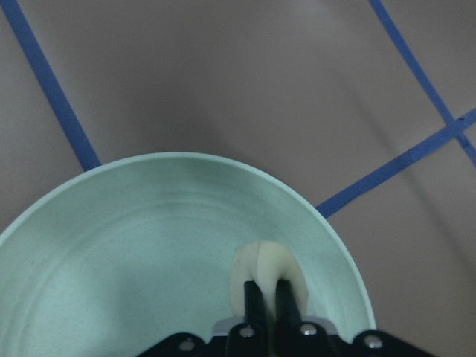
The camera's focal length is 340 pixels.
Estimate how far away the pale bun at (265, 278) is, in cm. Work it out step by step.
Physical size ≈ 3.7 cm
Edge pixels: (230, 279), (305, 278)
Apparent size = √((305 − 230)² + (279 − 278)²) = 75 px
Depth = focal length × physical size ÷ apparent size = 340 × 3.7 ÷ 75 = 16.8 cm
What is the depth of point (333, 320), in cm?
19.0
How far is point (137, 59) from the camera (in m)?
0.224
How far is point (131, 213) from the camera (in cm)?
18.9
